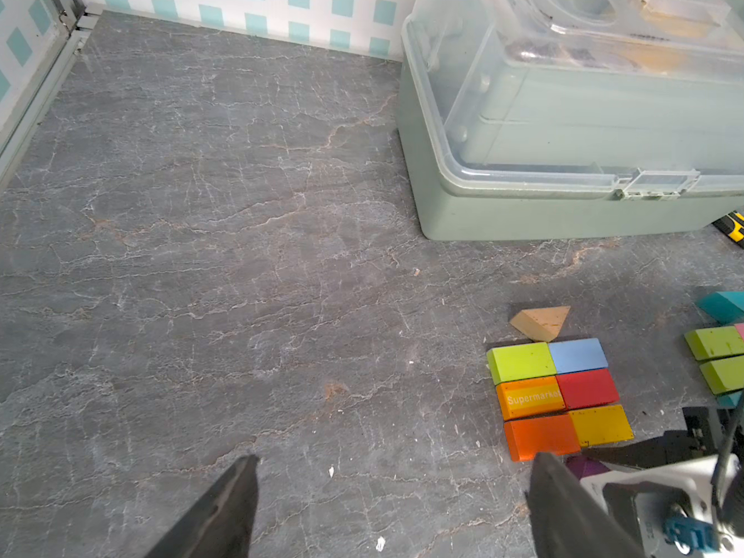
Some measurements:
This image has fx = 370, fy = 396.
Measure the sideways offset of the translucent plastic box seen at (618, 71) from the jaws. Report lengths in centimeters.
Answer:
Roughly 16.4 cm right for the translucent plastic box seen at (618, 71).
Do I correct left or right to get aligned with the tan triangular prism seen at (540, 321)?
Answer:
Right!
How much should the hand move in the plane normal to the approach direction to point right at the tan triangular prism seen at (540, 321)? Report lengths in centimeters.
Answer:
To line the gripper up with the tan triangular prism seen at (540, 321) in its own frame, it should move 14.7 cm right and 12.0 cm down.
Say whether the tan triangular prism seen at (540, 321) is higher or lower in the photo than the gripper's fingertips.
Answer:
The tan triangular prism seen at (540, 321) is higher in the photo.
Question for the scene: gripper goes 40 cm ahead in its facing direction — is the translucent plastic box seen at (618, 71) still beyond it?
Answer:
Nope.
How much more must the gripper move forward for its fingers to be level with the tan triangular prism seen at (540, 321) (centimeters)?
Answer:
Estimated 24.5 cm.
